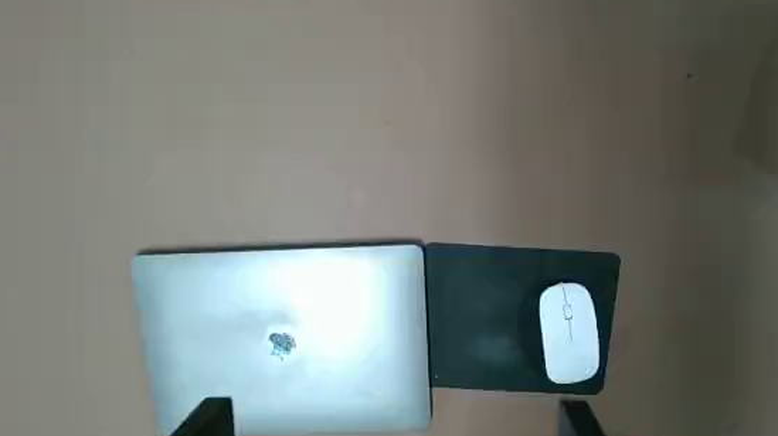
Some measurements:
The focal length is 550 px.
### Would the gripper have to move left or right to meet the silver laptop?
Left for the silver laptop.

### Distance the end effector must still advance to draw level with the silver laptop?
I'd say 41.3 cm.

